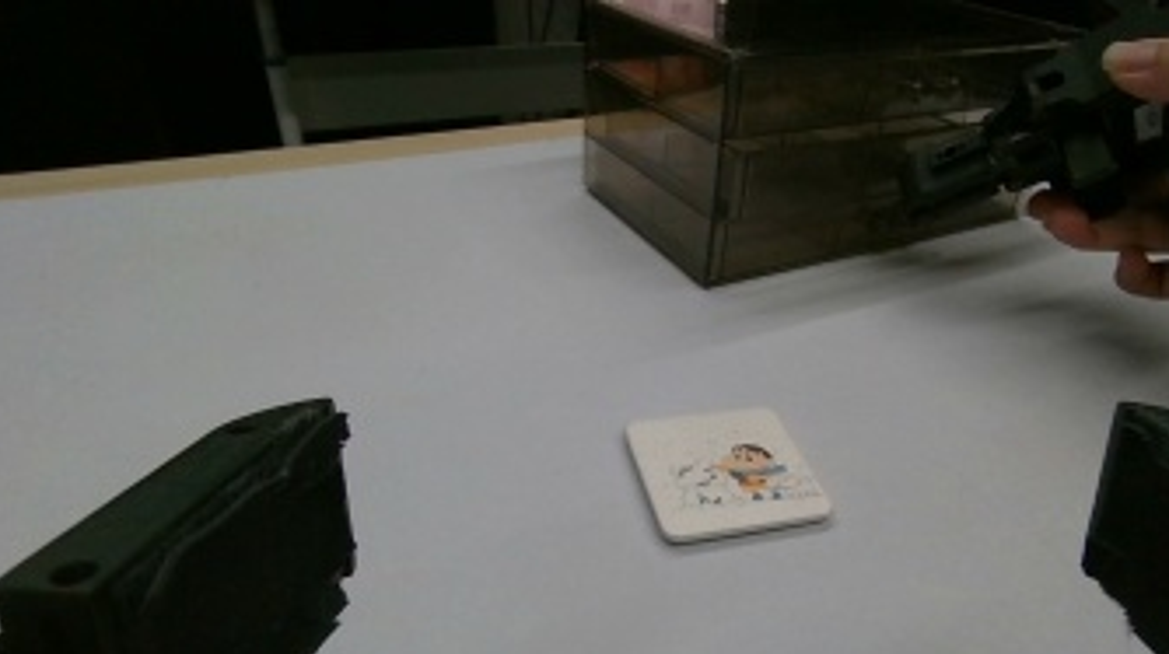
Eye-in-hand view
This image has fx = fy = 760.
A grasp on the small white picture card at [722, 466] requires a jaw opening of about six centimetres.
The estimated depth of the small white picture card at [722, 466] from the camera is twenty-six centimetres.
